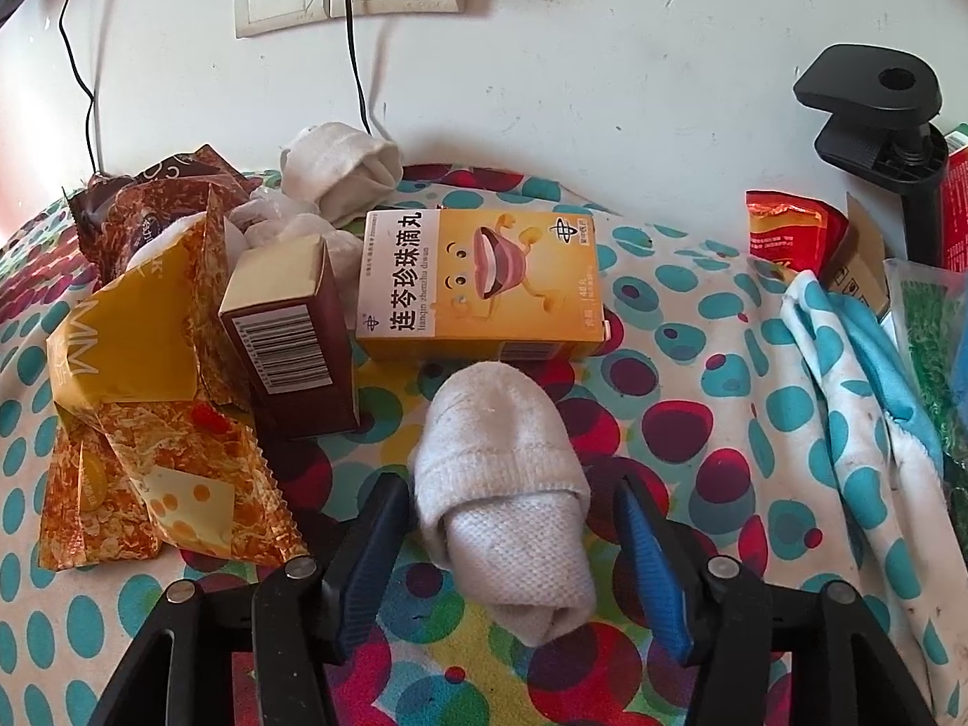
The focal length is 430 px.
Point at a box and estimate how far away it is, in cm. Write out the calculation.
Pixel: (454, 283)
Opposite edges: (360, 283), (598, 285)
Size in pixels = sqrt((598 - 360)^2 + (285 - 283)^2) = 238 px
Actual size: about 8.3 cm
Distance from the camera = focal length * actual size / size in pixels = 430 * 8.3 / 238 = 15.0 cm
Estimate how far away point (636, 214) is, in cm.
26.1
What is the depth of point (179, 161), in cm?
17.0
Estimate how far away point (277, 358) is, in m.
0.108
